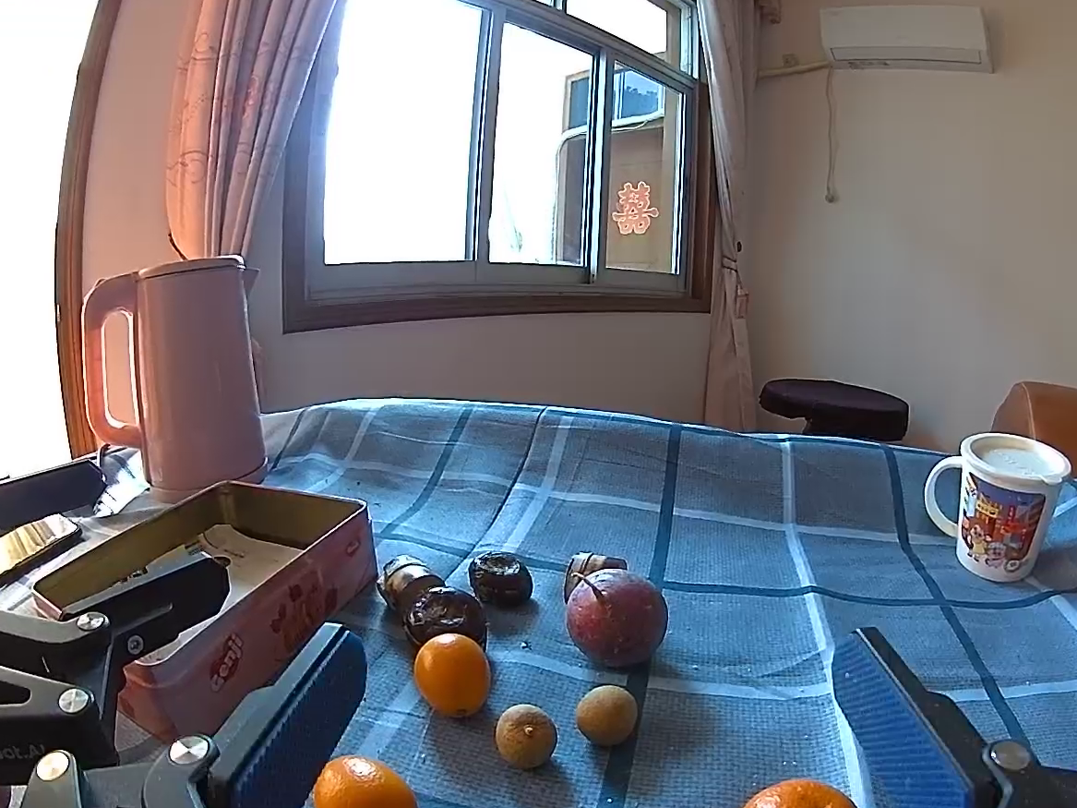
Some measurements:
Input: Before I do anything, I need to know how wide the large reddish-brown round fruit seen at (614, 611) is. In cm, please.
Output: ~5.0 cm
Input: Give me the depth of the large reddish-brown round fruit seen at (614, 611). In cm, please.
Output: ~26.3 cm
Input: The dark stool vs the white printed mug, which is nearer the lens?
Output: The white printed mug
